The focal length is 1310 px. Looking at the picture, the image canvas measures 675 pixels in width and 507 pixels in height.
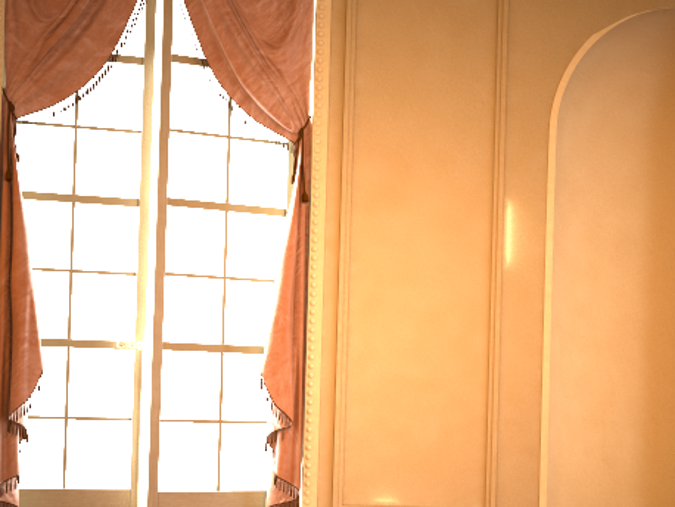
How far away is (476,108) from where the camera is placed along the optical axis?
5708 mm

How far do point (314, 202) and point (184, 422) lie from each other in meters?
1.10

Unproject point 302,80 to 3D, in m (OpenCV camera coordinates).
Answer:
(-0.15, -0.75, 5.75)

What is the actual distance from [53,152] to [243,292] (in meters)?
1.01

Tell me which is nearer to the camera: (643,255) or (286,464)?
(286,464)

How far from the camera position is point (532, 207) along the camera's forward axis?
18.4 feet

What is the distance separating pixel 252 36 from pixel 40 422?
1890mm

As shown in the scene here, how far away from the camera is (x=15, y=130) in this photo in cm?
537

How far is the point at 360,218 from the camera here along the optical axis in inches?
224

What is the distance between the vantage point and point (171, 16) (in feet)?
18.8

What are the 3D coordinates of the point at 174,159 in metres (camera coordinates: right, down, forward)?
(-0.70, -0.40, 5.69)

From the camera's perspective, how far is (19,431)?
5183mm

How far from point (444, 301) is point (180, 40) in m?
1.61

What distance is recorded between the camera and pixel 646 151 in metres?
5.96

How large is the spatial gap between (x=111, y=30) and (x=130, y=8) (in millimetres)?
134

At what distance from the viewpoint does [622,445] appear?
5815 mm

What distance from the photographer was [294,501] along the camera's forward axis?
5.57m

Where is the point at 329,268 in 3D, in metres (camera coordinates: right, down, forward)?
(-0.04, 0.07, 5.65)

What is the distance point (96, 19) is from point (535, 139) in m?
1.91

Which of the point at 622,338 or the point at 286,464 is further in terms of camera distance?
the point at 622,338
